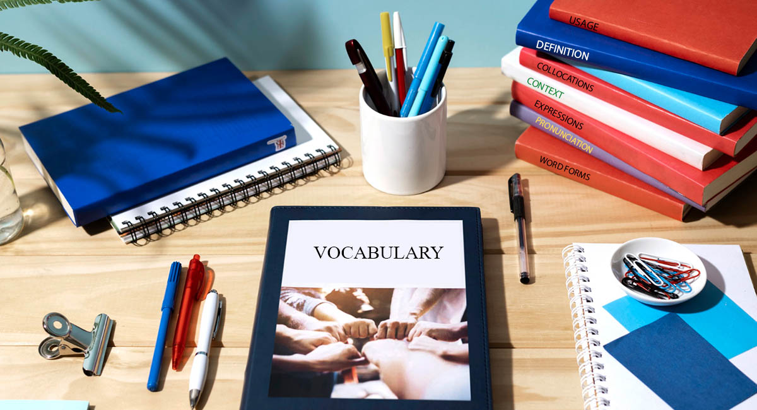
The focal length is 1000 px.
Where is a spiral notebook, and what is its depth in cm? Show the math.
Pixel: (238, 178)
Endpoints: (122, 239), (322, 130)
Apparent size = sqrt((322 - 122)^2 + (239 - 130)^2) = 228 px
Real size: about 21.7 cm
Depth = focal length * real size / apparent size = 1000 * 21.7 / 228 = 95.2 cm
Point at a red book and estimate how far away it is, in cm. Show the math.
Pixel: (594, 173)
Endpoints: (518, 140), (685, 212)
Apparent size = sqrt((685 - 518)^2 + (212 - 140)^2) = 182 px
Real size: about 17.3 cm
Depth = focal length * real size / apparent size = 1000 * 17.3 / 182 = 95.1 cm
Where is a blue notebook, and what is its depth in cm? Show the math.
Pixel: (154, 140)
Endpoints: (41, 171), (275, 108)
Apparent size = sqrt((275 - 41)^2 + (171 - 108)^2) = 242 px
Real size: about 23.4 cm
Depth = focal length * real size / apparent size = 1000 * 23.4 / 242 = 96.7 cm
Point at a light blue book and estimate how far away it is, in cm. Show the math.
Pixel: (672, 99)
Endpoints: (556, 56), (735, 121)
Apparent size = sqrt((735 - 556)^2 + (121 - 56)^2) = 190 px
Real size: about 16.4 cm
Depth = focal length * real size / apparent size = 1000 * 16.4 / 190 = 86.3 cm
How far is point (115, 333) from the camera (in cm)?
84.9
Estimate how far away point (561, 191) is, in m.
0.956
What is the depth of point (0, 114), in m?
1.063
